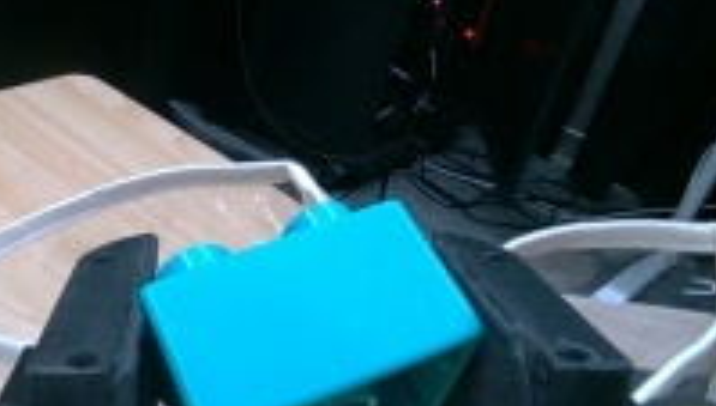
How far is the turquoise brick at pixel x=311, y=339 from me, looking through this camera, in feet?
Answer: The camera sees the turquoise brick at pixel x=311, y=339 at a depth of 0.3 feet.
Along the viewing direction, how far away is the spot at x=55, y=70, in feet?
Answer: In this image, the depth of the spot at x=55, y=70 is roughly 5.4 feet.
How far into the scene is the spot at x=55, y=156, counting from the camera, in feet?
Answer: The camera is separated from the spot at x=55, y=156 by 1.9 feet.
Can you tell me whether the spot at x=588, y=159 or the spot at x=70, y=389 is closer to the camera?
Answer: Of the spot at x=588, y=159 and the spot at x=70, y=389, nearest the camera position is the spot at x=70, y=389.
